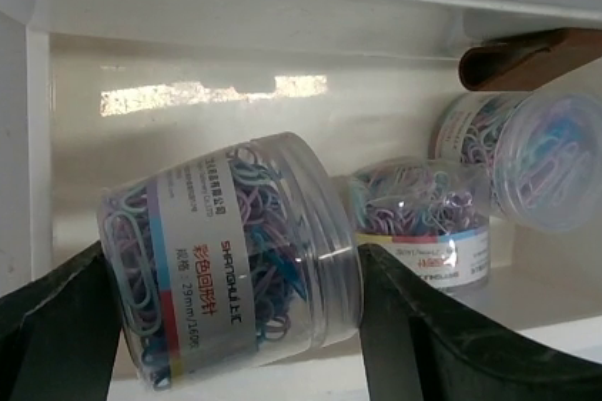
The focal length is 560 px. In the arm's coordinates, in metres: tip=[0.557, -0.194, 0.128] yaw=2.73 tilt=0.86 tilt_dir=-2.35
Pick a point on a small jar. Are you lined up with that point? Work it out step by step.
Small jar: at (233, 254)
Spot straight below the gripper: (241, 252)
Gap right in the picture ≈ -0.011 m
Gap up in the picture ≈ 0.005 m
Picture right, in the arm's axes = (cos(yaw), sin(yaw)) = (cos(2.73), sin(2.73)) = (-0.916, 0.400)
Picture up, in the arm's axes = (-sin(yaw), cos(yaw)) = (-0.400, -0.916)
Move = gap right · picture right + gap up · picture up = -0.011 · (-0.916, 0.400) + 0.005 · (-0.400, -0.916) = (0.008, -0.009) m
Goal = tip + move = (0.557, -0.194) + (0.008, -0.009) = (0.565, -0.203) m
Length of the move = √(0.008² + (-0.009)²) = 0.012 m
Lined up (within 0.02 m)? 0.012 < 0.02, so yes
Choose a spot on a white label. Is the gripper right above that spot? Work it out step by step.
White label: at (194, 219)
Spot straight below the gripper: (241, 252)
Gap right in the picture ≈ -0.018 m
Gap up in the picture ≈ 0.013 m
Picture right, in the arm's axes = (cos(yaw), sin(yaw)) = (cos(2.73), sin(2.73)) = (-0.916, 0.400)
Picture up, in the arm's axes = (-sin(yaw), cos(yaw)) = (-0.400, -0.916)
Move = gap right · picture right + gap up · picture up = -0.018 · (-0.916, 0.400) + 0.013 · (-0.400, -0.916) = (0.011, -0.019) m
Goal = tip + move = (0.557, -0.194) + (0.011, -0.019) = (0.568, -0.213) m
Length of the move = √(0.011² + (-0.019)²) = 0.022 m
Lined up (within 0.02 m)? 0.022 ≥ 0.02, so no
